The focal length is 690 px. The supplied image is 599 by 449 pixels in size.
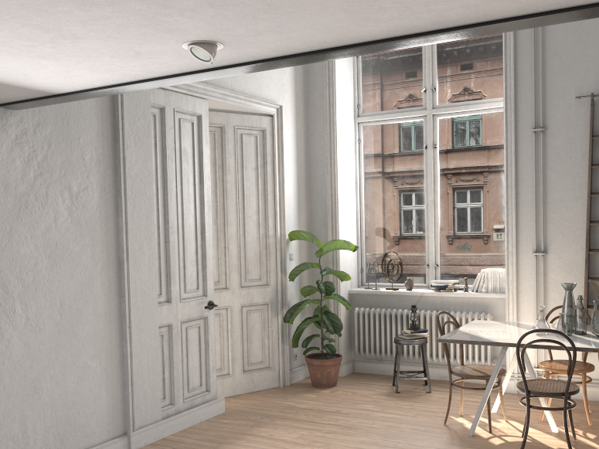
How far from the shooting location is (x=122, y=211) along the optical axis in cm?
507

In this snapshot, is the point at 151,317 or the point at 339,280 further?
the point at 339,280

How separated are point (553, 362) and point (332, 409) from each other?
77.1 inches

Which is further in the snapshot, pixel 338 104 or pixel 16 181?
pixel 338 104

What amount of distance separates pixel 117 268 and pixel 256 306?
215 cm

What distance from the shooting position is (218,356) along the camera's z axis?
21.9ft

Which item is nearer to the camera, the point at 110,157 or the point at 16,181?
the point at 16,181

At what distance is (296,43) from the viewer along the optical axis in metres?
3.01

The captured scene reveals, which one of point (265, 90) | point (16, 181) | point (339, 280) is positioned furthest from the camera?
point (339, 280)

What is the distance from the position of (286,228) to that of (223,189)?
88 cm

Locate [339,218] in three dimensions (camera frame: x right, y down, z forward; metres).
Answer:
(0.44, -0.07, 7.55)

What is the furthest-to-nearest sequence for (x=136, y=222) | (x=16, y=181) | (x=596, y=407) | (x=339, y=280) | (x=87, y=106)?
(x=339, y=280) → (x=596, y=407) → (x=136, y=222) → (x=87, y=106) → (x=16, y=181)

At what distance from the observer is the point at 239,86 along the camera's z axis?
6.55 m

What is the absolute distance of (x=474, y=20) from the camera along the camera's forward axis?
9.01ft

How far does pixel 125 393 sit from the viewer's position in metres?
5.08

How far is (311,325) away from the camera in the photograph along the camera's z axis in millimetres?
7695

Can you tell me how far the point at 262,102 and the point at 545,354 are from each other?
3657 mm

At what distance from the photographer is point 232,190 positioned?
6.77m

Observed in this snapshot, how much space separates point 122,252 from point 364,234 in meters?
3.51

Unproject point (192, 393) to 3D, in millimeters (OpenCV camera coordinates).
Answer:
(-929, 1464, 5858)

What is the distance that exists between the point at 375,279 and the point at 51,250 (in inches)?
165

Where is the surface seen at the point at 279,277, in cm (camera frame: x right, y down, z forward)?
(-21, 55, 708)

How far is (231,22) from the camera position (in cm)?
268
